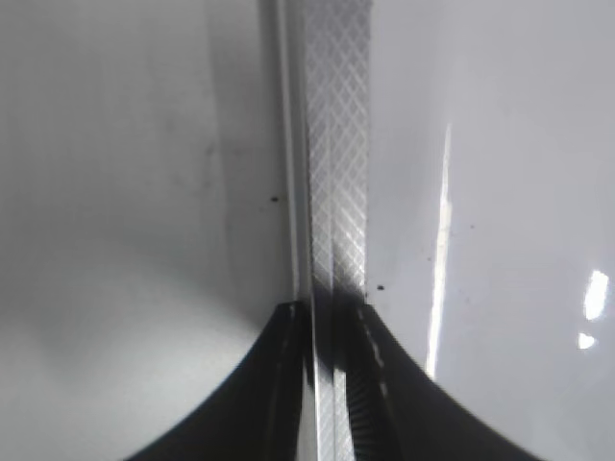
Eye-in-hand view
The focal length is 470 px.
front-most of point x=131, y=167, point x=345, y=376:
Point x=131, y=167.
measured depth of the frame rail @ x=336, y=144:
10.3 cm.
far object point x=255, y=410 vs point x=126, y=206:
Point x=126, y=206.
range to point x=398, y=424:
7.0 cm.
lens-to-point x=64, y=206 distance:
10.3 cm.
